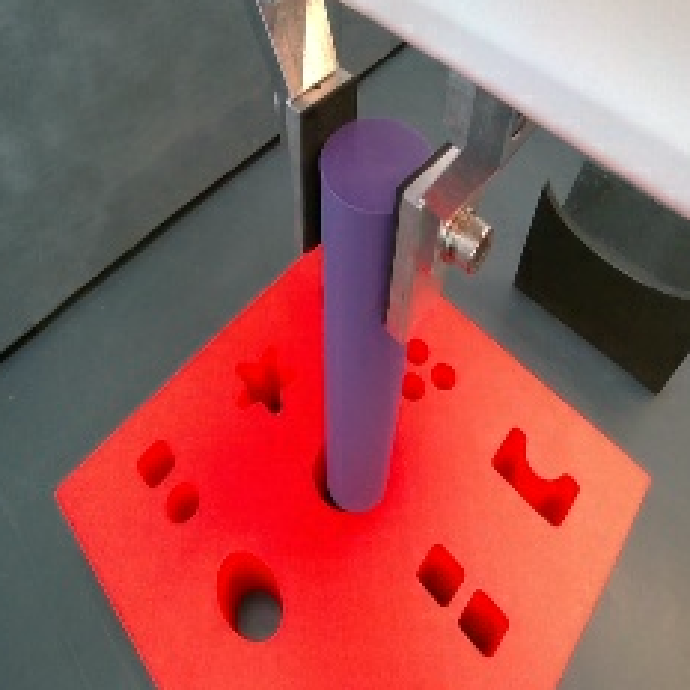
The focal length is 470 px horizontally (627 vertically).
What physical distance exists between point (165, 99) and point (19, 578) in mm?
298

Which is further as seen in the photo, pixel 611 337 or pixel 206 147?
pixel 206 147

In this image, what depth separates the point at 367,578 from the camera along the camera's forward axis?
0.22m

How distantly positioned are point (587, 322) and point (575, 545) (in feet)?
0.52

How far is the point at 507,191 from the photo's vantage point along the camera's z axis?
17.15 inches

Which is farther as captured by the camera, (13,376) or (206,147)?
(206,147)

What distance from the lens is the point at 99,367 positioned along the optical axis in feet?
1.12

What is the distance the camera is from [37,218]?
349 mm

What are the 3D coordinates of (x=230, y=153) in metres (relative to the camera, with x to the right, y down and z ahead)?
(-0.107, -0.135, 0.436)

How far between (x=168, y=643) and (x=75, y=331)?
22.5 cm

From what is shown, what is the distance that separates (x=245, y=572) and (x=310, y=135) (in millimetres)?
181

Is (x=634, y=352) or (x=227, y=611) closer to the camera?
(x=227, y=611)

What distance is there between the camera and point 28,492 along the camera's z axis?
29.3 cm

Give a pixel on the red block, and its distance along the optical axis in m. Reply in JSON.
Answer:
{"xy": [171, 453], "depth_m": 0.263}

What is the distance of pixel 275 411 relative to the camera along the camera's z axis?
0.32m

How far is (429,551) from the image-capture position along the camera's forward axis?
230 millimetres

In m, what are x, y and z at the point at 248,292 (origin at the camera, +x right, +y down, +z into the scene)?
(-0.078, -0.031, 0.376)

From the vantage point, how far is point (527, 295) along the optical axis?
1.230 ft
